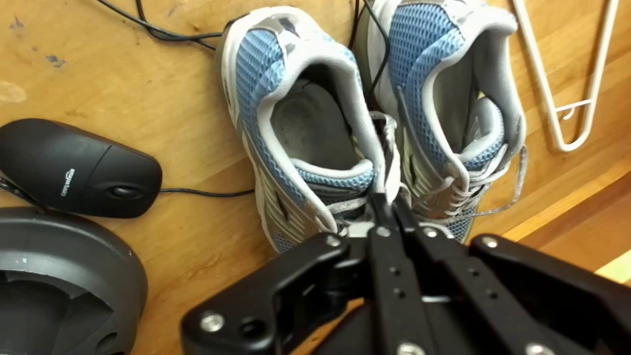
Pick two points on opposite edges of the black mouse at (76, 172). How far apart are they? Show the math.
Real size ≈ 6.0 cm
Opposite edges: (66, 212), (87, 131)
Size in pixels = √((87 − 66)² + (212 − 131)²) = 84 px
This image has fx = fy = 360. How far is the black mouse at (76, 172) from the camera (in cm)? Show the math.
Distance from the camera = focal length × real size / size in pixels = 360 × 6.0 / 84 = 25.7 cm
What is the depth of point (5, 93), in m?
0.236
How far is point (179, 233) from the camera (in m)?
0.324
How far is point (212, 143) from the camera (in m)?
0.295
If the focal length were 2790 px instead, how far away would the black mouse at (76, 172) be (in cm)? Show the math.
Distance from the camera = focal length × real size / size in pixels = 2790 × 6.0 / 84 = 199.3 cm
